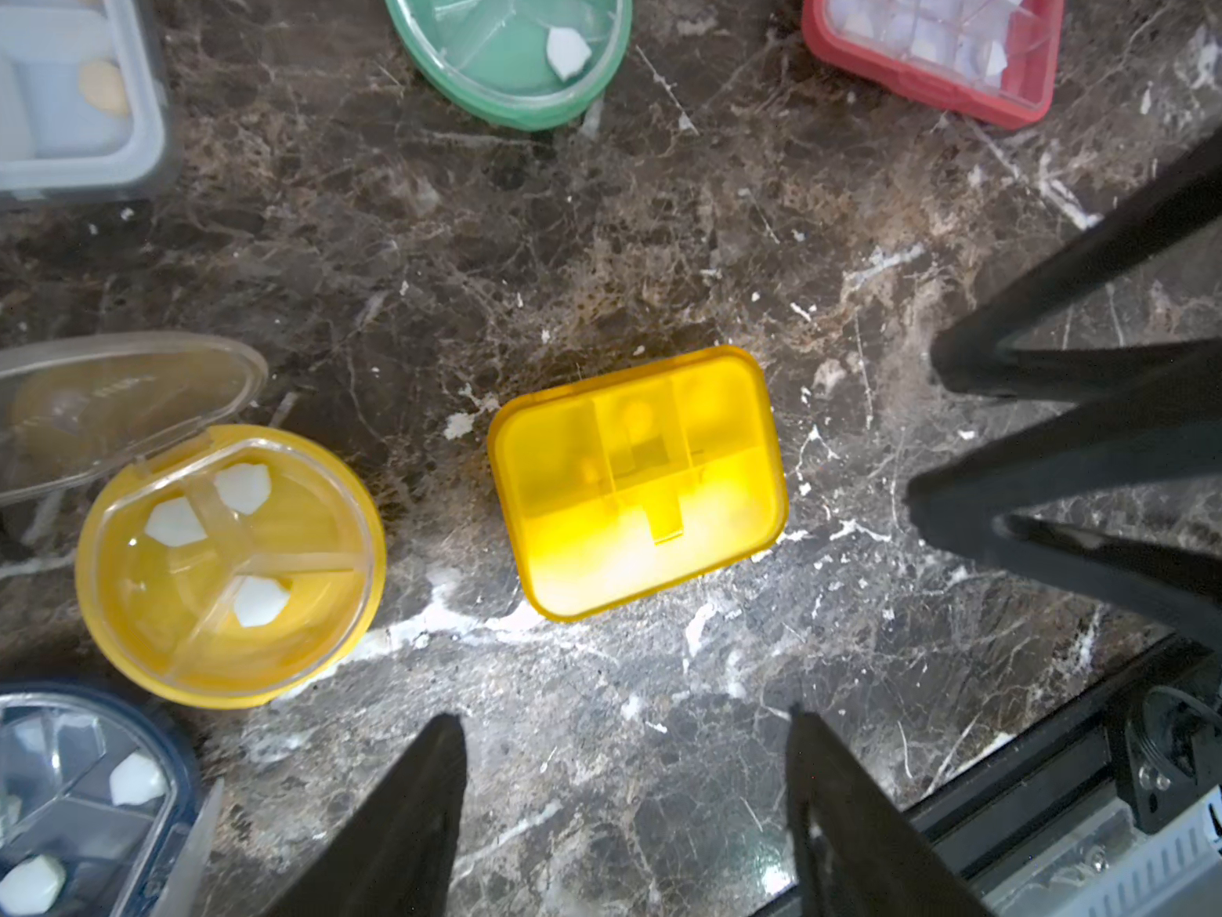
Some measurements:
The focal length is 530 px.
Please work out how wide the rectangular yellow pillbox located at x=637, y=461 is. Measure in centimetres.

around 9.6 centimetres

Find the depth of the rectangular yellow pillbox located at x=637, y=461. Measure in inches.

around 6.9 inches

